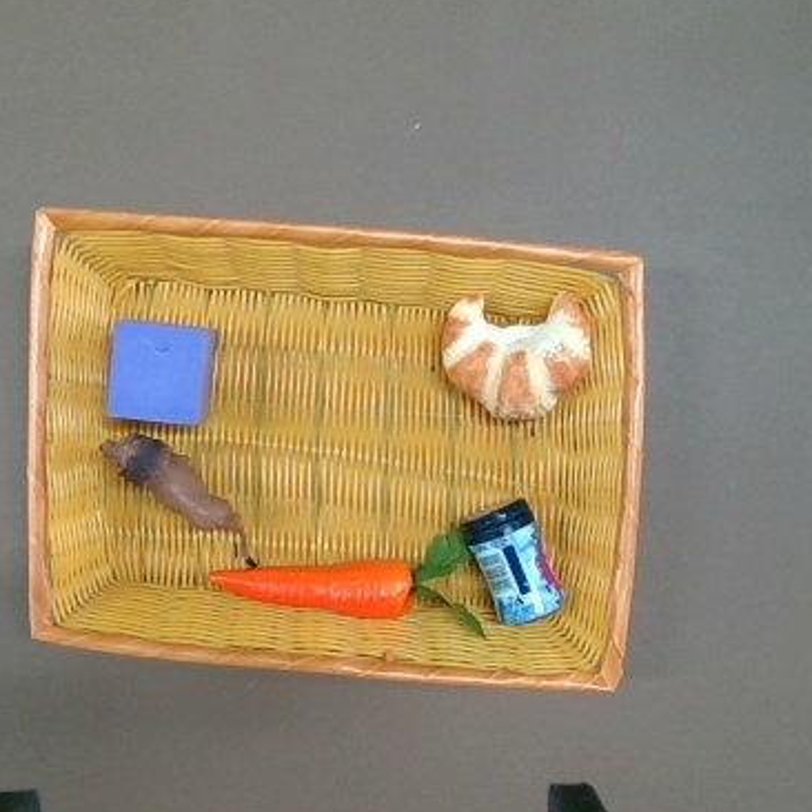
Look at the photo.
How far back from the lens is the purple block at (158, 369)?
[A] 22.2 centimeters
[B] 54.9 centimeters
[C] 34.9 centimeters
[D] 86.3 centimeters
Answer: B
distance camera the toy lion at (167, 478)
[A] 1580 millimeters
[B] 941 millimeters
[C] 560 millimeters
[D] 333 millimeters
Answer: C
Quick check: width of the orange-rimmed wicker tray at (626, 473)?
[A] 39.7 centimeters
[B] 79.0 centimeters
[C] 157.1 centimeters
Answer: A
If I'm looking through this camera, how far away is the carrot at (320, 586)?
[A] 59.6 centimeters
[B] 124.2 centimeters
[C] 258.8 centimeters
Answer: A
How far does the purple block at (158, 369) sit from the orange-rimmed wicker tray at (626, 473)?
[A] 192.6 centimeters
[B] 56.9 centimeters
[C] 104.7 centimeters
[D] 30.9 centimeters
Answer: D
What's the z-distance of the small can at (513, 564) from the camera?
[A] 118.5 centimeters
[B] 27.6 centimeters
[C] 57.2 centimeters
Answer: C
